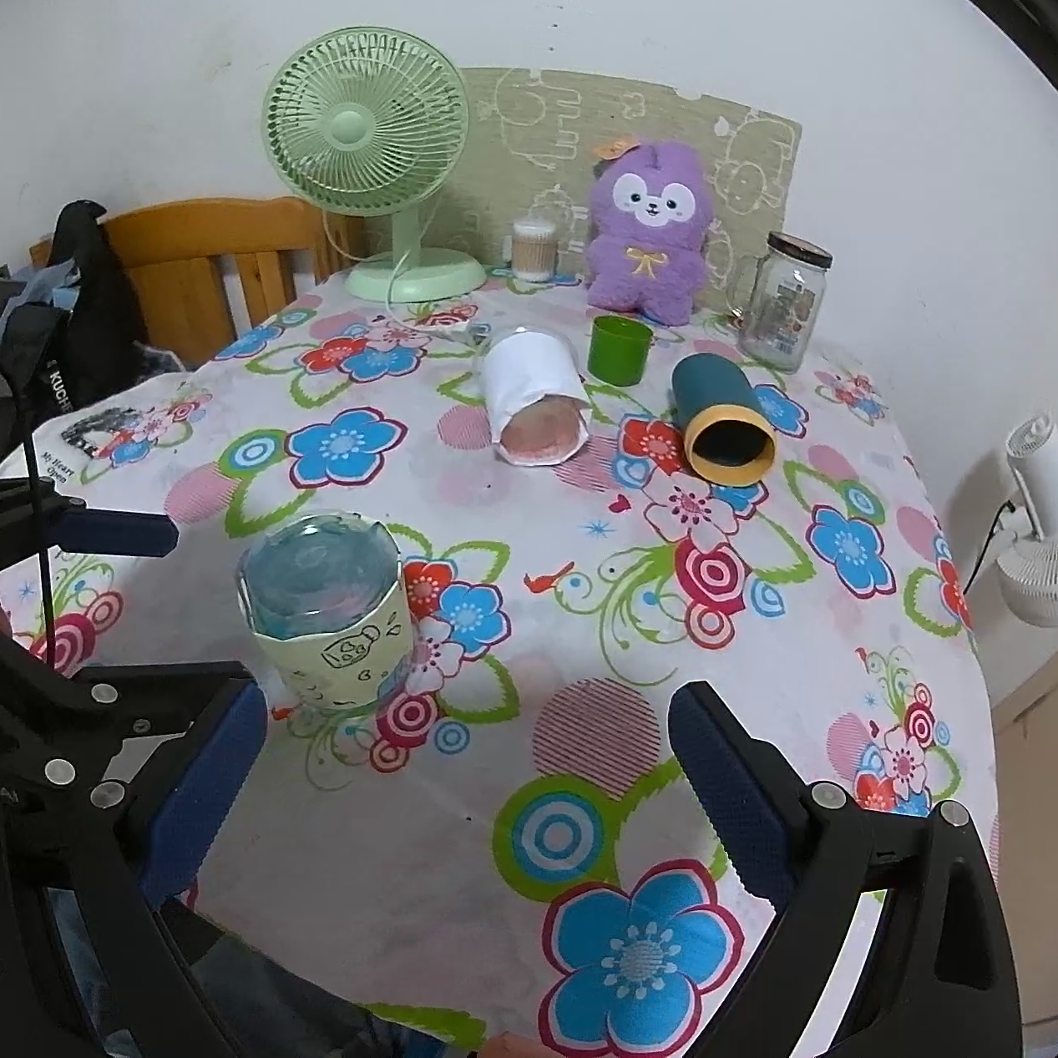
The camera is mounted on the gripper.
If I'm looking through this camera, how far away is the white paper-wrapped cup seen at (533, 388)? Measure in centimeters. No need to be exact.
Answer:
The white paper-wrapped cup seen at (533, 388) sits 29cm from the camera.
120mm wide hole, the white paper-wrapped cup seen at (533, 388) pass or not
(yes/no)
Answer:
yes
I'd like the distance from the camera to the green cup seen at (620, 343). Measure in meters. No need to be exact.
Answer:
Looking through the camera, the green cup seen at (620, 343) is about 0.38m away.
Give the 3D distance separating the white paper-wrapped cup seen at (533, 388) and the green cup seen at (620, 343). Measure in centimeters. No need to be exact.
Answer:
The estimated distance from the green cup seen at (620, 343) to the white paper-wrapped cup seen at (533, 388) is 14cm.
